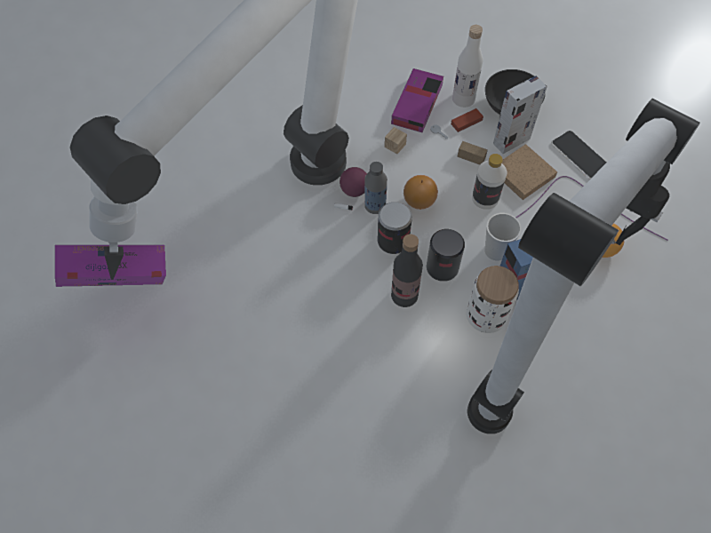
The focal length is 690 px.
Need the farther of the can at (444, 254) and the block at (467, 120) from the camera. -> the block
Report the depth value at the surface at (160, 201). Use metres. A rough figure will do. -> 1.7 meters
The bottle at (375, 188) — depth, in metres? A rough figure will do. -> 1.5 meters
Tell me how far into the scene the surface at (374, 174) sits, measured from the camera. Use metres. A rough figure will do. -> 1.5 meters
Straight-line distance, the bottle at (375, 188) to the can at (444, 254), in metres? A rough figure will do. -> 0.2 meters
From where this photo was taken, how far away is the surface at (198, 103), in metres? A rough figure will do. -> 1.2 meters
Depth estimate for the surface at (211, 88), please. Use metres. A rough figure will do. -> 1.2 meters
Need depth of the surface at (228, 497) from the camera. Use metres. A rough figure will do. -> 1.3 meters
